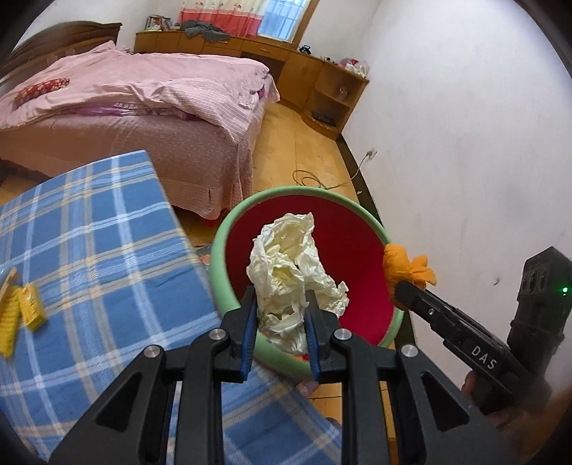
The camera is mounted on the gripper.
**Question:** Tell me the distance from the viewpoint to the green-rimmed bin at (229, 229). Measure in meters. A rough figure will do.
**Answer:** Roughly 0.22 meters from the viewpoint.

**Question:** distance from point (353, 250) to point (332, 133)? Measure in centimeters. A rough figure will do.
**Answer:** About 221 centimeters, straight-line.

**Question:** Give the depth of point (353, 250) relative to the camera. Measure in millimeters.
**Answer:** I'd say 335 millimeters.

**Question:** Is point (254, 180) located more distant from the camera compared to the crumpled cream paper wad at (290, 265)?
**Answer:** Yep.

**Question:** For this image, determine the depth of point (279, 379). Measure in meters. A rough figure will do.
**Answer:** It's roughly 0.16 meters from the lens.

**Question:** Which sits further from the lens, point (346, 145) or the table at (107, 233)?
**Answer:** Point (346, 145) is farther.

